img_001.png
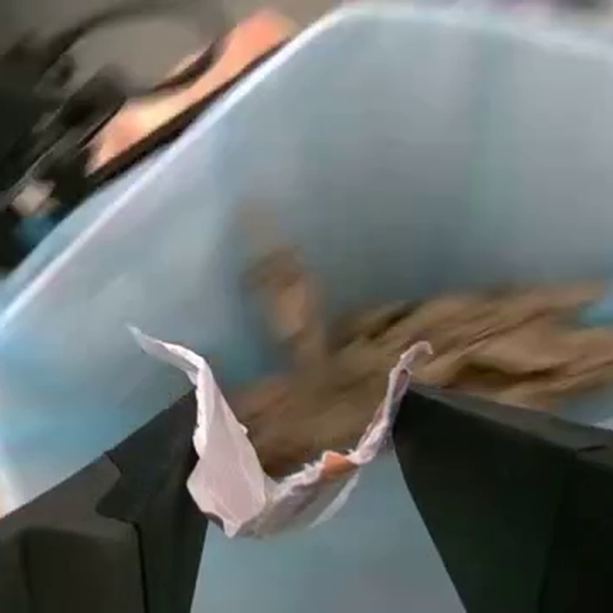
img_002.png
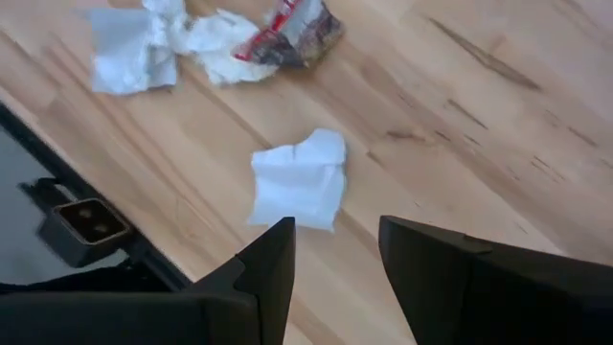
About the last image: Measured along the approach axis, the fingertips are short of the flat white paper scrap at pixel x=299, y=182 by 130mm.
